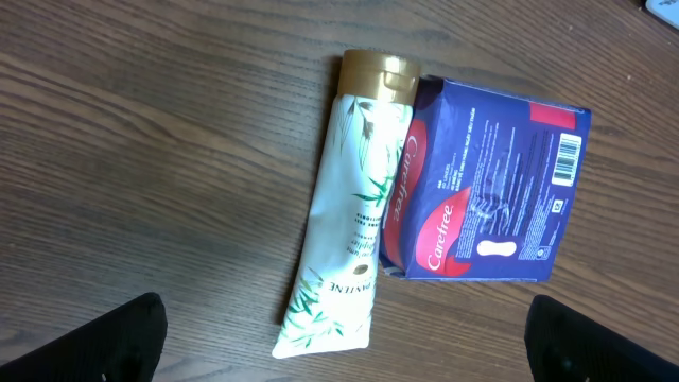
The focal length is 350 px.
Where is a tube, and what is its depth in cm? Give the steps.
Pixel: (355, 244)
Opposite edges: (319, 353), (390, 55)
Span in the image = √((390 − 319)² + (353 − 55)²) = 306 px
True span ≈ 20.1 cm
Distance = focal length × true span / span in the image = 350 × 20.1 / 306 = 23.0 cm
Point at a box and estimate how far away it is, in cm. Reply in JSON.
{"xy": [483, 185], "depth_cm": 20.6}
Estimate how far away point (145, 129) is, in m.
0.209
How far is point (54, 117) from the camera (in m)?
0.197
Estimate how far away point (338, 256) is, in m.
0.214
